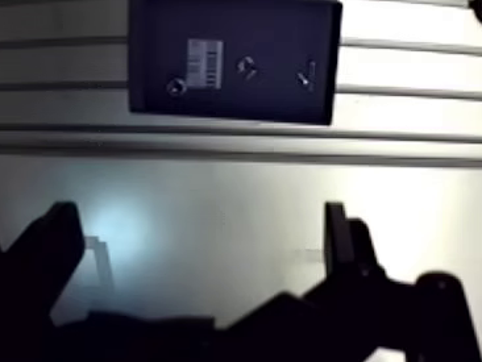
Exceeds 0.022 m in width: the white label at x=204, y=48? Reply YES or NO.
YES
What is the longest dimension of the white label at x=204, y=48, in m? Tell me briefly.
0.051 m.
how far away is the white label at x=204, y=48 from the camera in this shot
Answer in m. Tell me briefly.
Around 0.503 m.
